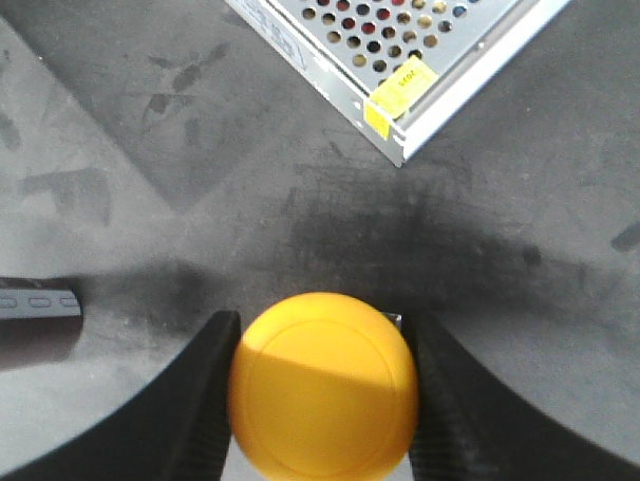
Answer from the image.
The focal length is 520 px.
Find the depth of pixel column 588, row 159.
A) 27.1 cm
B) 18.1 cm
B)
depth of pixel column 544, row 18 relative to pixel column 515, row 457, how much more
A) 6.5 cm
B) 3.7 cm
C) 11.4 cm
C)
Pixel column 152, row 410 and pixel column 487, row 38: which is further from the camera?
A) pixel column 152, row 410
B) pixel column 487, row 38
B)
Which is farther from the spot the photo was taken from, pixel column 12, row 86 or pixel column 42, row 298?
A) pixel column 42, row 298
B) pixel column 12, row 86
B)
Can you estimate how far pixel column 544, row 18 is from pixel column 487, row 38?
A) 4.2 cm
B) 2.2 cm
A)
